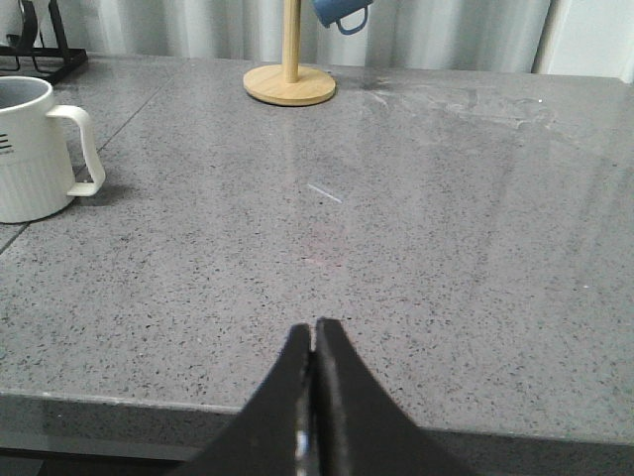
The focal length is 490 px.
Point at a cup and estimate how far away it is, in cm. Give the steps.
Position in the image: (38, 185)
Edges: (52, 92), (52, 213)
Span in the image = 213 - 92 = 121 px
True span ≈ 9.8 cm
Depth = focal length × true span / span in the image = 490 × 9.8 / 121 = 39.7 cm
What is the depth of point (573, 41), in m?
0.749
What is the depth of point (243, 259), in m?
0.373
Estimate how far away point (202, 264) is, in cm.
36.6
